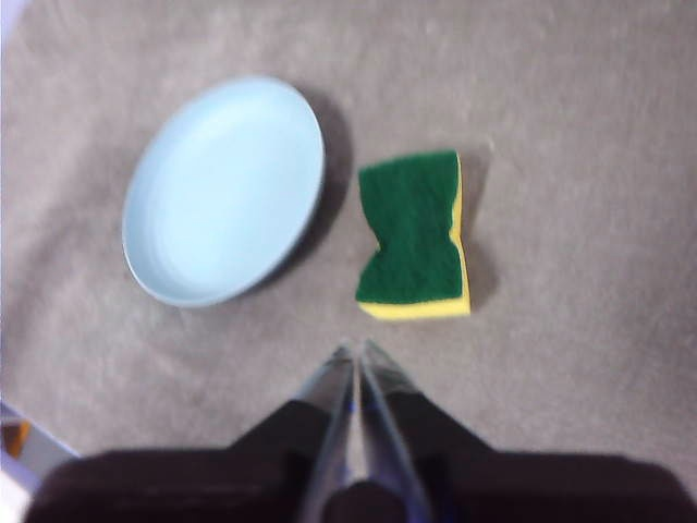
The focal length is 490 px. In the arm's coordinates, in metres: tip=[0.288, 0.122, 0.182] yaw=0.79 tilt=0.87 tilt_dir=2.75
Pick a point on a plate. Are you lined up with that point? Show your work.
Plate: at (223, 195)
Spot straight below the gripper: (481, 421)
Gap right in the image ≈ -0.199 m
Gap up in the image ≈ 0.190 m
Image right, in the arm's axes = (cos(yaw), sin(yaw)) = (cos(0.79), sin(0.79)) = (0.704, 0.710)
Image up, in the arm's axes = (-sin(yaw), cos(yaw)) = (-0.710, 0.704)
Move = gap right * image right + gap up * image up = -0.199 * (0.704, 0.710) + 0.190 * (-0.710, 0.704) = (-0.275, -0.008) m
New position = tip + move = (0.288, 0.122) + (-0.275, -0.008) = (0.013, 0.114) m
Length of the move = sqrt((-0.275)^2 + (-0.008)^2) = 0.275 m
Lined up (within 0.02 m)? 0.275 >= 0.02, so no
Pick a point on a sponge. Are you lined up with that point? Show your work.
Sponge: at (415, 275)
Spot straight below the gripper: (481, 421)
Gap right in the image ≈ -0.022 m
Gap up in the image ≈ 0.078 m
Image right, in the arm's axes = (cos(yaw), sin(yaw)) = (cos(0.79), sin(0.79)) = (0.704, 0.710)
Image up, in the arm's axes = (-sin(yaw), cos(yaw)) = (-0.710, 0.704)
Move = gap right * image right + gap up * image up = -0.022 * (0.704, 0.710) + 0.078 * (-0.710, 0.704) = (-0.071, 0.039) m
New position = tip + move = (0.288, 0.122) + (-0.071, 0.039) = (0.217, 0.161) m
Length of the move = sqrt((-0.071)^2 + 0.039^2) = 0.081 m
Lined up (within 0.02 m)? 0.081 >= 0.02, so no
